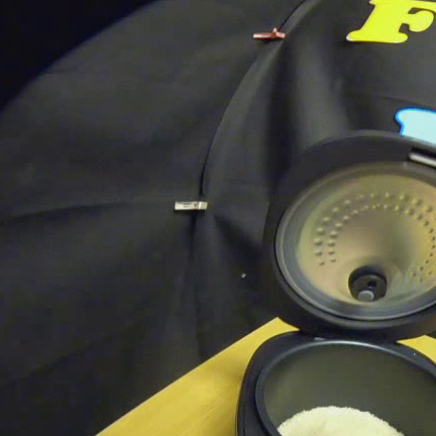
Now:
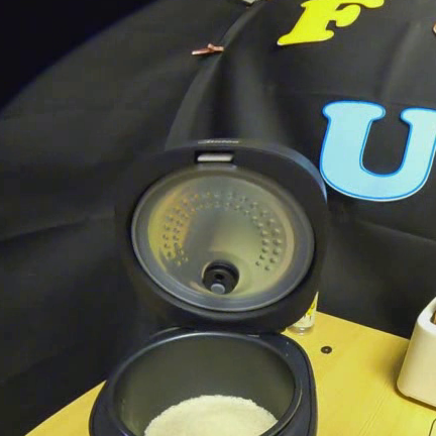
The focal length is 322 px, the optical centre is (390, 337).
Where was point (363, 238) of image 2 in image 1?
hidden
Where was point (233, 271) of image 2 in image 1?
[385, 279]
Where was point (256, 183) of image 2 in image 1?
out of view
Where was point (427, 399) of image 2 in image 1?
out of view
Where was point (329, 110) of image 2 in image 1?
[402, 116]
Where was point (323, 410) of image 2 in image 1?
hidden
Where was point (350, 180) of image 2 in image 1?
hidden
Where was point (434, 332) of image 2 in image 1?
out of view
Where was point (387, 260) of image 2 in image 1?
out of view
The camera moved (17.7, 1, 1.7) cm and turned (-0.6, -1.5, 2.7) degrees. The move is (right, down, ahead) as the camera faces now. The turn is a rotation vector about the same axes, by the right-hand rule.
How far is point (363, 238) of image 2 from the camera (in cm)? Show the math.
In image 1: hidden, so can't triangulate
Depth ≈ 76.8 cm
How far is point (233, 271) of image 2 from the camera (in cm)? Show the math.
In image 1: (385, 279)
Lens distortion: too large to triangulate
Depth ≈ 32.7 cm
